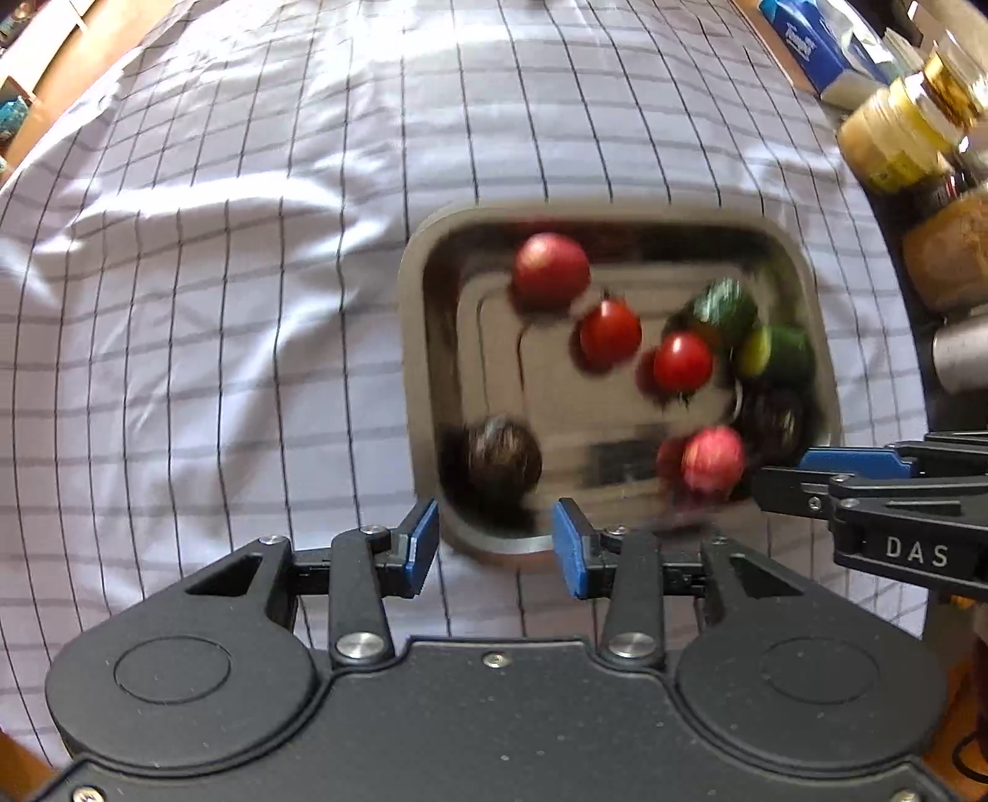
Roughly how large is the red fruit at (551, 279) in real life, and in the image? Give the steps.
Physical span ≈ 4.0 cm
Opposite edges: (551, 233), (551, 308)
Apparent span = 308 − 233 = 75 px
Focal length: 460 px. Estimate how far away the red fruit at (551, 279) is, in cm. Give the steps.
Depth = focal length × physical span / apparent span = 460 × 4.0 / 75 = 24.5 cm
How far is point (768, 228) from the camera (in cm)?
24.6
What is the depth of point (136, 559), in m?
0.22
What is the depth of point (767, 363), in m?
0.23
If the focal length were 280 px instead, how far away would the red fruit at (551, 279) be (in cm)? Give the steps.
Depth = focal length × physical span / apparent span = 280 × 4.0 / 75 = 14.9 cm
